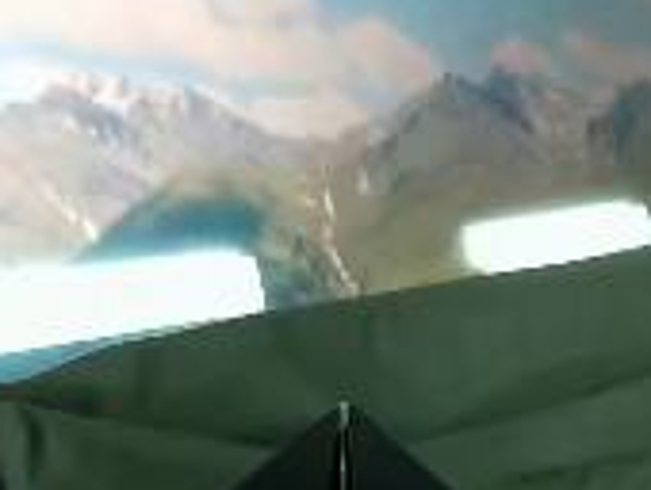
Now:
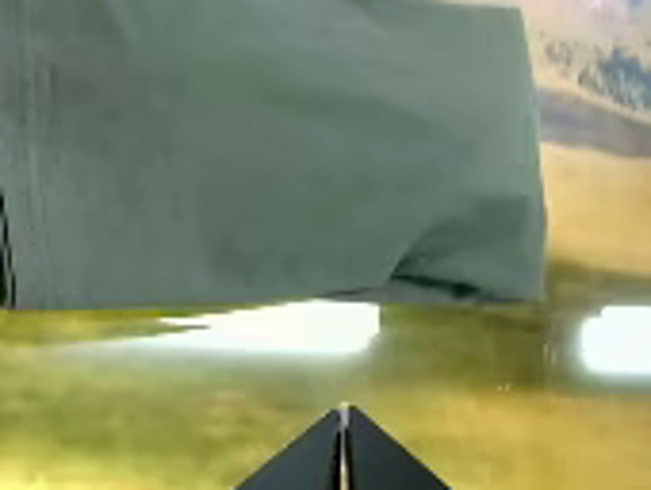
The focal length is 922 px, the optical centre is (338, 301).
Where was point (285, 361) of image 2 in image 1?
out of view
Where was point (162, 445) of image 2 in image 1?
out of view
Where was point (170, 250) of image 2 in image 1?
out of view
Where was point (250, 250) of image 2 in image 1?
out of view
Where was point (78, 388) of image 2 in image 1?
out of view
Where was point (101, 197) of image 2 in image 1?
out of view
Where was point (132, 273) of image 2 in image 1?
out of view
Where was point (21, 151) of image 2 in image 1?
out of view
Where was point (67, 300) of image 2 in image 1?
out of view
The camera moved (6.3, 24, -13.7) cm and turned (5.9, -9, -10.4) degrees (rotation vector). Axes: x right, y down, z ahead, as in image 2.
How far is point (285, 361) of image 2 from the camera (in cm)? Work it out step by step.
In image 1: out of view, so can't triangulate
Depth by eye ≈ 51.3 cm
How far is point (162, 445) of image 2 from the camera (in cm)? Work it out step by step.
In image 1: out of view, so can't triangulate
Depth by eye ≈ 47.0 cm
